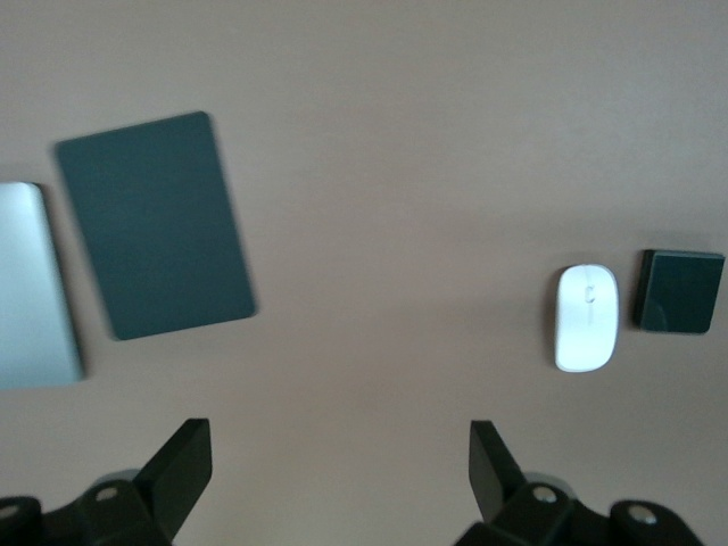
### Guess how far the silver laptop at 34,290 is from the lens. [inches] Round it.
Close to 17 inches.

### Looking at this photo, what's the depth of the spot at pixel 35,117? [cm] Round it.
42 centimeters.

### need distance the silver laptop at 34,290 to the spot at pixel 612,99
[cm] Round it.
Roughly 60 centimeters in a straight line.

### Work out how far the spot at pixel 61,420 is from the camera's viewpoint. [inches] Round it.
The camera is 19 inches from the spot at pixel 61,420.

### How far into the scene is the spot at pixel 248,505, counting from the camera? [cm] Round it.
Roughly 50 centimeters from the viewpoint.

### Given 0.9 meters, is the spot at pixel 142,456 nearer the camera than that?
Yes

